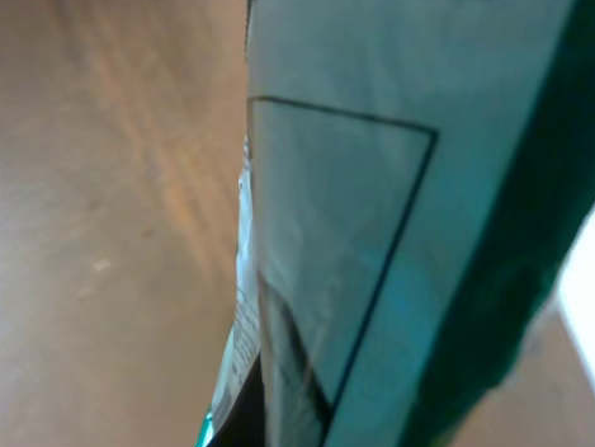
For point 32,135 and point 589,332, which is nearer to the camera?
point 32,135

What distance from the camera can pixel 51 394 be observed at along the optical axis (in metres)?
0.237

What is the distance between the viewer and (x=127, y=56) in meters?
0.273

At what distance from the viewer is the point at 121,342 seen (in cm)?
25.9

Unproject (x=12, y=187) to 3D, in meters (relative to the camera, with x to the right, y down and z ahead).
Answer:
(-0.166, -0.021, 0.235)

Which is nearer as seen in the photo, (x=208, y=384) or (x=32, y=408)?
(x=32, y=408)

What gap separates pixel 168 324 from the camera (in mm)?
275

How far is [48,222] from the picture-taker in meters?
0.243

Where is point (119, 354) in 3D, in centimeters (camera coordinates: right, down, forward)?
(-11.3, 8.3, 25.8)

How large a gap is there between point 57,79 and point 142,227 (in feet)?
0.345

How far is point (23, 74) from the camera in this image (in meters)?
0.241

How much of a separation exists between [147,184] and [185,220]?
0.114 ft

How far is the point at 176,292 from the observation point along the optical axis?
0.279 metres

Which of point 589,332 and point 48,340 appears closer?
point 48,340

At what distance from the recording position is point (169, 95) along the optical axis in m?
0.286

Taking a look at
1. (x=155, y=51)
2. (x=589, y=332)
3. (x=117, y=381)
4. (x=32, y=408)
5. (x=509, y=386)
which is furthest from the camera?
(x=589, y=332)

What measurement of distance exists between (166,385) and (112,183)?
0.138m

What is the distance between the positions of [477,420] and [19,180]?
463 mm

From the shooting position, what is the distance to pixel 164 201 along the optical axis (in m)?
0.279

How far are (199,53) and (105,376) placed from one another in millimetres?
230

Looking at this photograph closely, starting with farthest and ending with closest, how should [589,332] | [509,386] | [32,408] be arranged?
[589,332] → [509,386] → [32,408]

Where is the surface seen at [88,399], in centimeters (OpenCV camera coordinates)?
(-12.8, 10.7, 24.7)
